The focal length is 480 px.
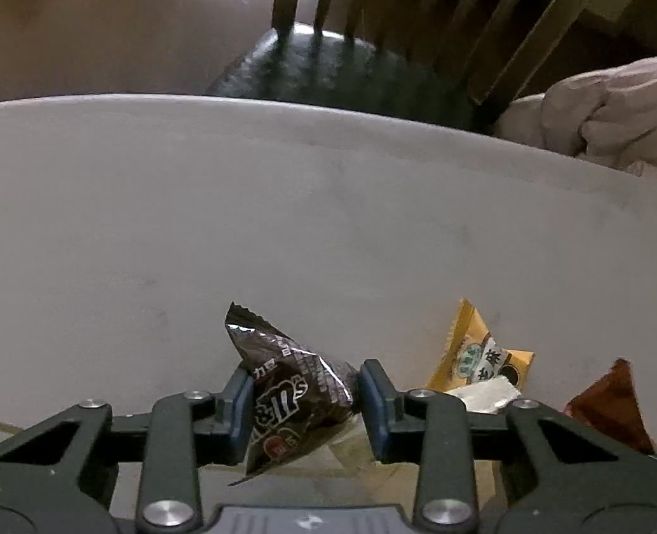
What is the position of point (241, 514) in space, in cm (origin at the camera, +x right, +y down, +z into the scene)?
(-1.2, 3.6, 6.1)

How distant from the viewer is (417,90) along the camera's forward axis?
696 mm

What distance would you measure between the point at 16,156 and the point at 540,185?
29.8cm

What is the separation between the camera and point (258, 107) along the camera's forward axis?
24.5cm

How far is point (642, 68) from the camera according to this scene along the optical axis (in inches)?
18.06

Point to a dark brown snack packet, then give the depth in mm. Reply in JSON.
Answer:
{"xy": [289, 389], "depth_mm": 137}

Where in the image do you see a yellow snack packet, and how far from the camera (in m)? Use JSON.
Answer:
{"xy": [478, 357], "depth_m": 0.198}

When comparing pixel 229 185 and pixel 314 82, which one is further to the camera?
pixel 314 82

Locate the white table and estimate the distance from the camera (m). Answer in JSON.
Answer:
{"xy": [187, 230], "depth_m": 0.213}

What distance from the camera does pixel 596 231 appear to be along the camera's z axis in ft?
0.87

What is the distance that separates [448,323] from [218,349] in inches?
4.25

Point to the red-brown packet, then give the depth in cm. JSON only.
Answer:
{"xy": [612, 408], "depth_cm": 17.3}

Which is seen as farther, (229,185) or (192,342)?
(229,185)

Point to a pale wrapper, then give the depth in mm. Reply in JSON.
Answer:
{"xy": [481, 398], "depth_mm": 160}

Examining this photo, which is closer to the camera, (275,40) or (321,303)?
(321,303)

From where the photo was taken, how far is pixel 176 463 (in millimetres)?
74

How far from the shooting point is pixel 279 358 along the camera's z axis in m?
0.14

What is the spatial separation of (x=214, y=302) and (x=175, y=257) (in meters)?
0.03

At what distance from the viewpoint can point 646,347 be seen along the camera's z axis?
24.3cm

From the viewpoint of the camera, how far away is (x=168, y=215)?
0.21 m

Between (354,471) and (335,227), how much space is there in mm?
113

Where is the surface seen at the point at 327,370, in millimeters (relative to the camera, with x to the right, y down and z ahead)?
(0, 32, 144)
